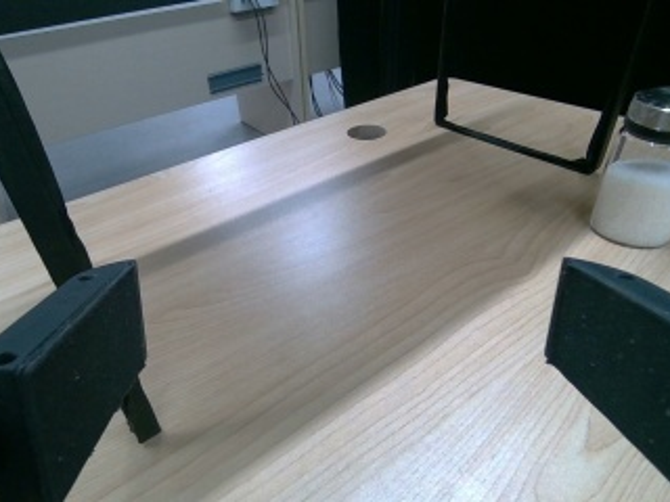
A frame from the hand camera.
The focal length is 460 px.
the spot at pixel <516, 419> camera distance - 312 millimeters.
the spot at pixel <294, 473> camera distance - 283 millimeters.
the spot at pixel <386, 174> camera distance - 630 millimeters.
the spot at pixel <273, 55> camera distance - 1937 millimeters.
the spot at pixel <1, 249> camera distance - 504 millimeters.
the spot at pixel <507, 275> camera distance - 442 millimeters.
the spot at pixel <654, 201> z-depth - 432 millimeters.
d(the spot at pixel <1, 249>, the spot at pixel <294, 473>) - 454 millimeters.
